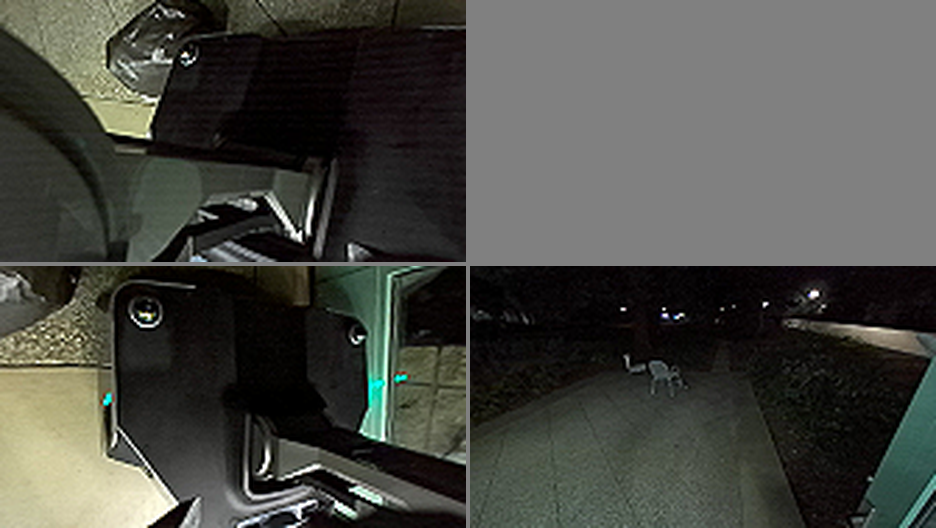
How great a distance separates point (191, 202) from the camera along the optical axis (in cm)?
15.6

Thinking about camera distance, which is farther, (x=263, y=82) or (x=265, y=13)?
(x=265, y=13)

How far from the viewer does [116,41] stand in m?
0.782

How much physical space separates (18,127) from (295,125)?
394 millimetres

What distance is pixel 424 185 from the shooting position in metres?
0.336

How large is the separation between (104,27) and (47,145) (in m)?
1.373

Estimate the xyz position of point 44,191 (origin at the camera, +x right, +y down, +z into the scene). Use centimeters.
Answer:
(-6.2, 2.0, 8.6)

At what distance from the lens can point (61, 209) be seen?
0.304 ft

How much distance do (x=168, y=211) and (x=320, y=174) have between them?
0.245 meters

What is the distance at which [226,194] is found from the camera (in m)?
0.192

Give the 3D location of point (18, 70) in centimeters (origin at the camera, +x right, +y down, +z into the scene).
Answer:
(-6.5, -1.8, 7.9)

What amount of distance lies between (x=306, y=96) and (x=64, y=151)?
0.399 metres

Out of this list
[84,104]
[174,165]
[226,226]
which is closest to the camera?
[84,104]

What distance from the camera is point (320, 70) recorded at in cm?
44.2

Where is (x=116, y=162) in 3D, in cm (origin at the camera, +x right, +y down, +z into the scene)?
(-4.9, 1.3, 11.1)

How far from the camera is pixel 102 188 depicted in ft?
0.358

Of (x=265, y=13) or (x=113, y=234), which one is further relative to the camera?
(x=265, y=13)

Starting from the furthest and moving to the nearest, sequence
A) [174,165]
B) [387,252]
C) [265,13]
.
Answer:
[265,13] > [387,252] > [174,165]

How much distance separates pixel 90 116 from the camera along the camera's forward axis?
0.100 metres

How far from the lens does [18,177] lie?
0.080 metres

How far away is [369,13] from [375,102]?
0.425m

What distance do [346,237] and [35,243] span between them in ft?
1.197

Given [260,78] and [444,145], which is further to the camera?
[260,78]
